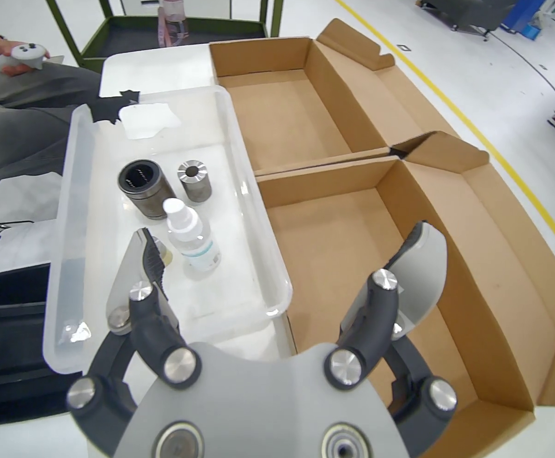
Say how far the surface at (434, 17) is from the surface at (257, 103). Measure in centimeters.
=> Approximately 376.5 centimeters
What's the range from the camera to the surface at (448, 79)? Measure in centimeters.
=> Approximately 174.3 centimeters
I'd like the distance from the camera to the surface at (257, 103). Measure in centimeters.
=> Approximately 41.8 centimeters
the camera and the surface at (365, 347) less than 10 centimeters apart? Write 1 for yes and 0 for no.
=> 1
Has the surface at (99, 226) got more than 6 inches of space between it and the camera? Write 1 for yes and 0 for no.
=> 1
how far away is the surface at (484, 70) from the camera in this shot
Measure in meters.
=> Approximately 1.970 meters
